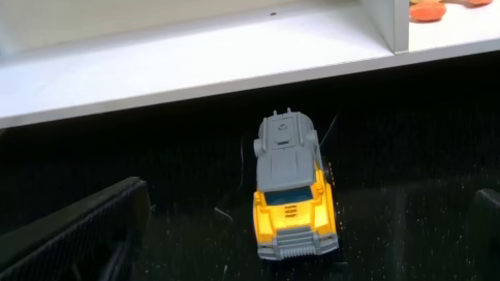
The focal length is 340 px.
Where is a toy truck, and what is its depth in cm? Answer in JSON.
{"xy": [293, 193], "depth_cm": 22.6}
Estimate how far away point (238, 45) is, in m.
0.362
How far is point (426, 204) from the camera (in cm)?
26.7
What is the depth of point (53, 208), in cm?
34.0
